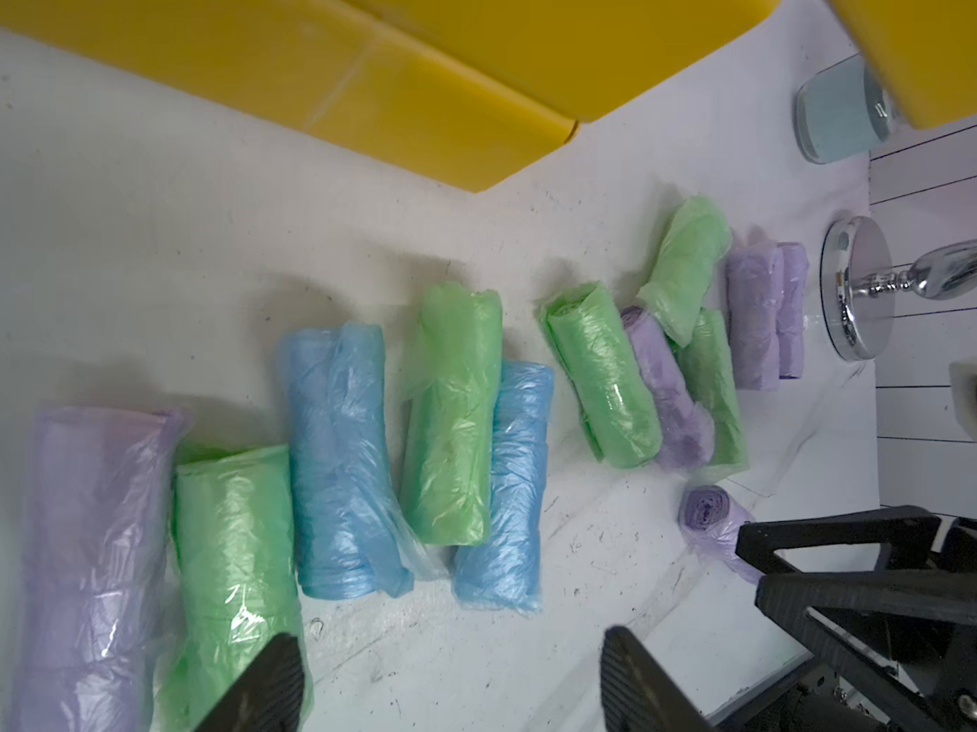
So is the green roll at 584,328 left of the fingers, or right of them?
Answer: right
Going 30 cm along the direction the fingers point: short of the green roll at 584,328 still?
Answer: No.
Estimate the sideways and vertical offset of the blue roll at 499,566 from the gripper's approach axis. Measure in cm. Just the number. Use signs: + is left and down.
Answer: [-2.8, +8.7]
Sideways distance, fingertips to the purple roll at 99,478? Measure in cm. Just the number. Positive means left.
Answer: +10.1
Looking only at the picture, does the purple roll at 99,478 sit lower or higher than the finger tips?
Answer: Higher.
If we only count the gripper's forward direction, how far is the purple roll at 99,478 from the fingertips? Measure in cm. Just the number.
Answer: 5.1
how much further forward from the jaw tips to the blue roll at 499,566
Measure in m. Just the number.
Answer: 0.100
